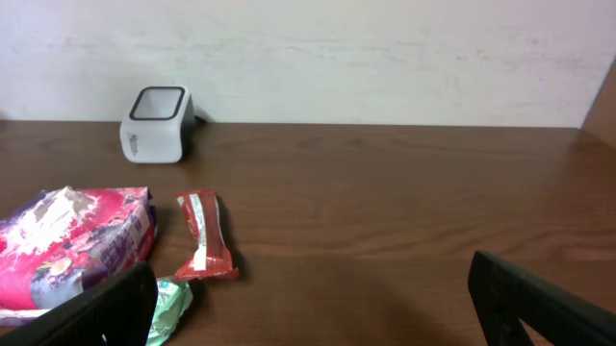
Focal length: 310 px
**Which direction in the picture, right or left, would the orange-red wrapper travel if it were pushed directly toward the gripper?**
right

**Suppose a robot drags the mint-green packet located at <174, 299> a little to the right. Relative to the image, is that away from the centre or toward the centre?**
toward the centre

